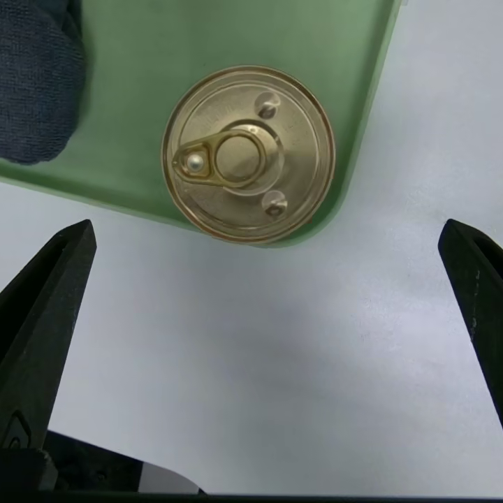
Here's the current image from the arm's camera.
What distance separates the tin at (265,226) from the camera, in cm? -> That's 18 cm.
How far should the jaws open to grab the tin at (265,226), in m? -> Something like 0.07 m.
